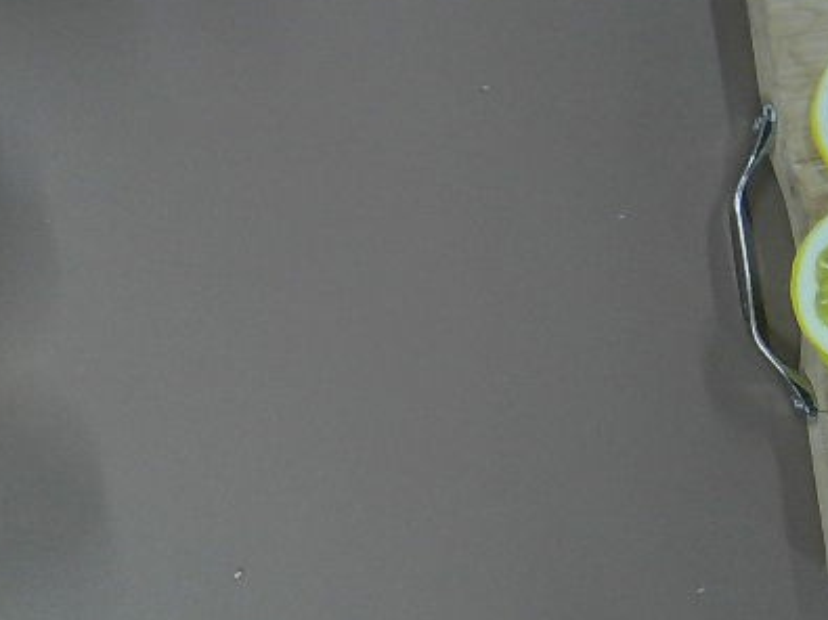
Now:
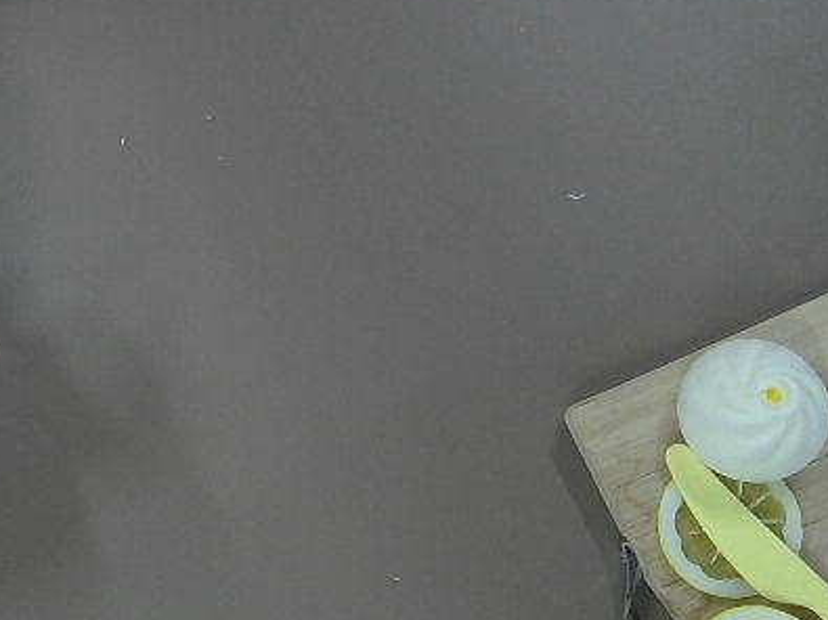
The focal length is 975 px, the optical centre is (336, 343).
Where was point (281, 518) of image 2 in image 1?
out of view
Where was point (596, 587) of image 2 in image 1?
[711, 152]
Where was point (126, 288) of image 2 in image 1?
out of view
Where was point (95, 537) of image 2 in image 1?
out of view
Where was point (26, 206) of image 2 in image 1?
out of view
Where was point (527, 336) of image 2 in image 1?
out of view
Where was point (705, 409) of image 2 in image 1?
out of view
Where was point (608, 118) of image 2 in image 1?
out of view
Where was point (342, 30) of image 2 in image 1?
out of view
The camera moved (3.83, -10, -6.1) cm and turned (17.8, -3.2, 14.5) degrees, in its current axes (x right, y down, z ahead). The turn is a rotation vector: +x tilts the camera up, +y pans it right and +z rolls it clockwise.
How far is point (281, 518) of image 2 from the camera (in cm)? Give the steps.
In image 1: out of view, so can't triangulate
Depth ≈ 45.0 cm
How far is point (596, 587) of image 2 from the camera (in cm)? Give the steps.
In image 1: (711, 152)
Lens distortion: small
Without the rotation = (711, 152) rotated by (-17.8, 3.2, -14.5) degrees = (742, 359)
Disparity in y = 359 − 587 = -228 px
Pixels from centre = 359 − 343 = 16 px
Depth = (focal length × move down − pixels from centre × move ahead) ÷ disparity = (975 × (-10) − 16 × (-6.1)) ÷ (-228) = (-9750 − (-97.6)) ÷ (-228) = -9652.4 ÷ (-228) = 42.3 cm
